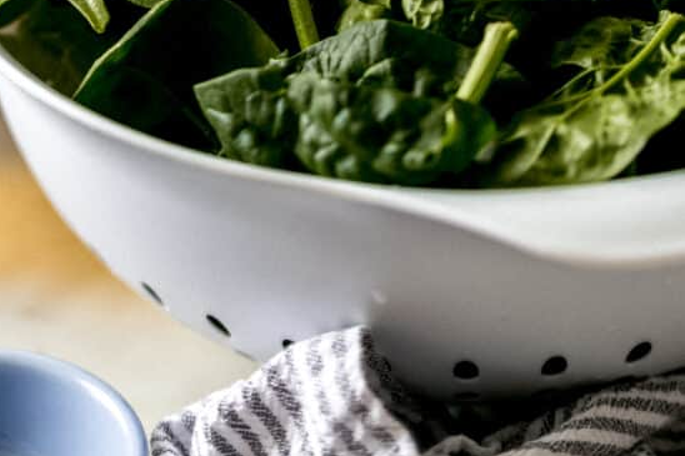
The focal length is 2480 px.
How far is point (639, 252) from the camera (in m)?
0.553
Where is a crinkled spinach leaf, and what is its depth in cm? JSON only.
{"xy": [171, 64], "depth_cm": 63.9}
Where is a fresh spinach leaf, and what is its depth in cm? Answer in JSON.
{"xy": [358, 106], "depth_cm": 58.5}
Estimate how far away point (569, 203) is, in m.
0.560
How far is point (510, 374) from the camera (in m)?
0.620
